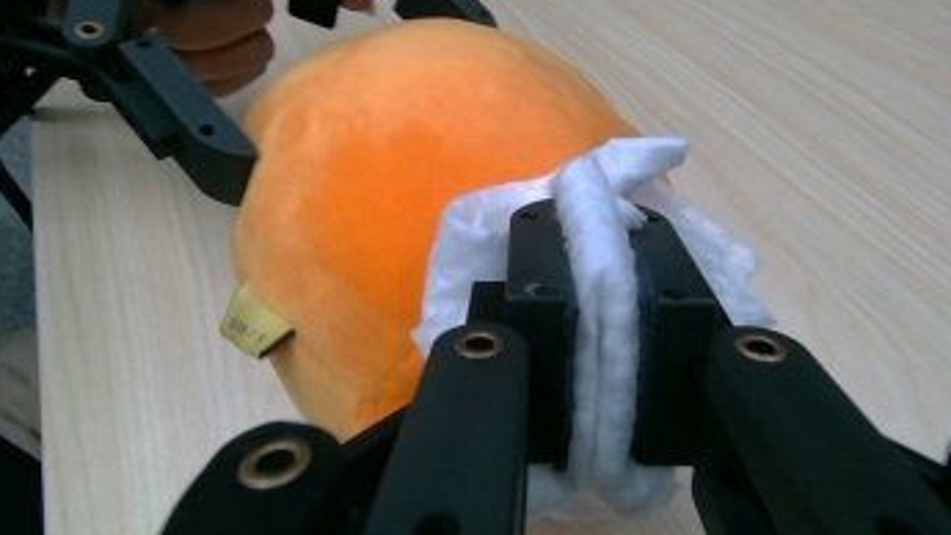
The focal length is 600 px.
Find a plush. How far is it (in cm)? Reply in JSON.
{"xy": [431, 111], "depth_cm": 12.3}
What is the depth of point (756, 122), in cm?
28.9
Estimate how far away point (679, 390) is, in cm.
7.5
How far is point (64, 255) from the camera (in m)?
0.242
